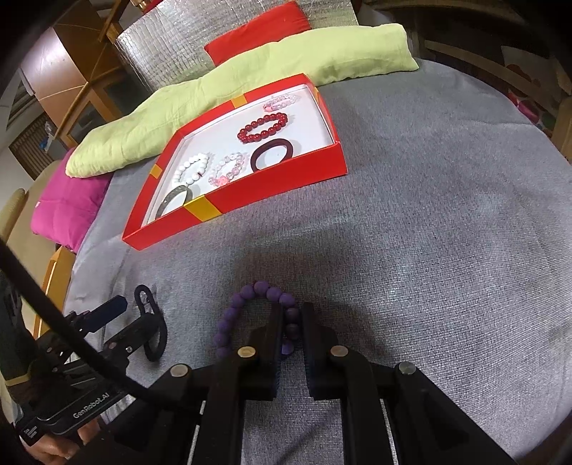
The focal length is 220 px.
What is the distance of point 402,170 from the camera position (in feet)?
0.501

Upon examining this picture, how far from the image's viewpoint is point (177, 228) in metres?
0.204

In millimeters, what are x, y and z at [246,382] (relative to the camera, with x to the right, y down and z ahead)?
(-15, 46, 67)

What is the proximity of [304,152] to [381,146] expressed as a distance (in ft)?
0.239

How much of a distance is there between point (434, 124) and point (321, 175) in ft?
0.508

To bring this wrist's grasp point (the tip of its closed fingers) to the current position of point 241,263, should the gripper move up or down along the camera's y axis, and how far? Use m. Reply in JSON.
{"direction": "up", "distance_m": 0.028}

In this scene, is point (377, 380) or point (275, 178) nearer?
point (377, 380)

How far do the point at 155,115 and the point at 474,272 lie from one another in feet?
1.788

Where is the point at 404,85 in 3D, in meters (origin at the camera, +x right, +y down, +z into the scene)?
(0.181, -0.263, 0.236)

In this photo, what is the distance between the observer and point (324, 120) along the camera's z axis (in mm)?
213

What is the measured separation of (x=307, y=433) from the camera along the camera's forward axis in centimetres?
8.9

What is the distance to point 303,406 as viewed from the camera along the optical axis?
0.319 ft

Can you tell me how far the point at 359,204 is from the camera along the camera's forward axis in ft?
0.486

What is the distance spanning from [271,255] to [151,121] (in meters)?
0.429

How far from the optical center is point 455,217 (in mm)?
116

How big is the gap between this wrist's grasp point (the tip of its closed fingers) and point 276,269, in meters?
0.030

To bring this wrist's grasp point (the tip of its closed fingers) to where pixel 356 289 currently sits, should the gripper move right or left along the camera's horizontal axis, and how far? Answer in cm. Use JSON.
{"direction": "right", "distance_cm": 3.6}

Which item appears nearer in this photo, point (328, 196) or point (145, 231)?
point (328, 196)

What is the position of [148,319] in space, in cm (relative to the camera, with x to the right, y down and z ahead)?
(-11.5, 5.4, 14.6)

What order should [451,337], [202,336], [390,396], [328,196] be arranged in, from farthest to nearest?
1. [328,196]
2. [202,336]
3. [451,337]
4. [390,396]

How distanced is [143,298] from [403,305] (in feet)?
0.728

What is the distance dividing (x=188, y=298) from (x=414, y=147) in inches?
9.32

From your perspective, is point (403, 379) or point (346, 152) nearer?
point (403, 379)

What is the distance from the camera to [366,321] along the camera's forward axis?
0.357 feet

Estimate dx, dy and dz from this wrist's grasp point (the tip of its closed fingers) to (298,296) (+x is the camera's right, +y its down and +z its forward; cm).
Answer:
(0.4, -1.0, 0.0)

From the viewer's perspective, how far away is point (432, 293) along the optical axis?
0.333ft

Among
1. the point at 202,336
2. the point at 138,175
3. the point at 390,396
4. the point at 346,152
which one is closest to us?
the point at 390,396
